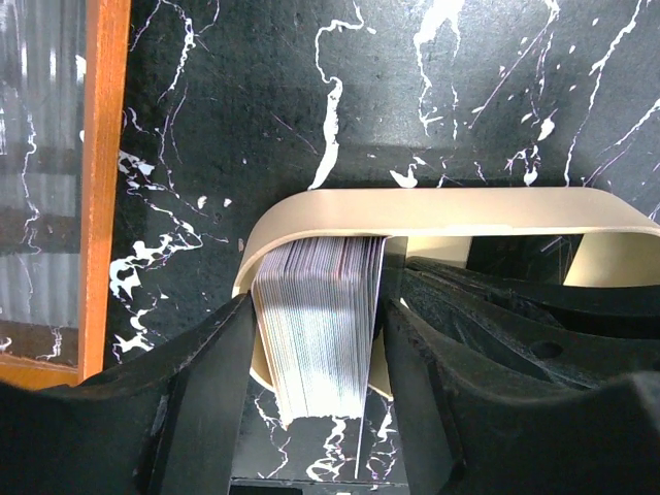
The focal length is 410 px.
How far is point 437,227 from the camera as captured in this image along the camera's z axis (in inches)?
5.70

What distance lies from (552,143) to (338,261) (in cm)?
10.9

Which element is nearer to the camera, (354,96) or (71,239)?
(354,96)

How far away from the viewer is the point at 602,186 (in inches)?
7.27

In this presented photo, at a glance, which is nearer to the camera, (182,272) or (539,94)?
(539,94)

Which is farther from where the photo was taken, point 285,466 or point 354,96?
point 285,466

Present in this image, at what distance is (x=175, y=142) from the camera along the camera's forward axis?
17.1 cm

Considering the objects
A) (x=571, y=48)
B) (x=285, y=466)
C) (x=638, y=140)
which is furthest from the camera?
(x=285, y=466)

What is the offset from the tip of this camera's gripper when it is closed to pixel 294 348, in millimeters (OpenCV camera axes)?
(-9, 19, 9)

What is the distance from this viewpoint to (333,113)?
0.165 meters

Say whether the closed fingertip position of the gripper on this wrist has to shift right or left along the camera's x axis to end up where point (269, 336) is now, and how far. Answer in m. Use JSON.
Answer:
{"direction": "left", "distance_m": 0.019}

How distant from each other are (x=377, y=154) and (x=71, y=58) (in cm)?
12.6

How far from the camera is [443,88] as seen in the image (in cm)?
16.0

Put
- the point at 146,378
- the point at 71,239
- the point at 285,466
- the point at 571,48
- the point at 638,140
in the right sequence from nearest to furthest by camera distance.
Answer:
1. the point at 146,378
2. the point at 571,48
3. the point at 638,140
4. the point at 71,239
5. the point at 285,466

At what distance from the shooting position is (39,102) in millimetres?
161

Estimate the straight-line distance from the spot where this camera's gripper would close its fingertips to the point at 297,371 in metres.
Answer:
0.035

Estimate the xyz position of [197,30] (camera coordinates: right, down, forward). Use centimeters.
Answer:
(-4.6, -8.1, 14.8)

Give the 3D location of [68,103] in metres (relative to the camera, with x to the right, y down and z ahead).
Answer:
(-0.103, -0.059, 0.161)

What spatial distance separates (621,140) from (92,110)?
211 millimetres

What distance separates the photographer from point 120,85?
133mm

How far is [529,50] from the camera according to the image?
15.2 cm

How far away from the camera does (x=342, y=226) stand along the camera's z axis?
0.147 meters

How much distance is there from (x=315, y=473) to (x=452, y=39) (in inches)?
12.70

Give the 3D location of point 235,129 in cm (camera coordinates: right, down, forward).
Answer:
(-3.6, -5.0, 16.8)

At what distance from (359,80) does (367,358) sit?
0.357 feet

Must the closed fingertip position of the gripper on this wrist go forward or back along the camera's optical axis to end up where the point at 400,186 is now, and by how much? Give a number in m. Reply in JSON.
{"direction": "forward", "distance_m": 0.035}

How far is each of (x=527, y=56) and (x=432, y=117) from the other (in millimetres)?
41
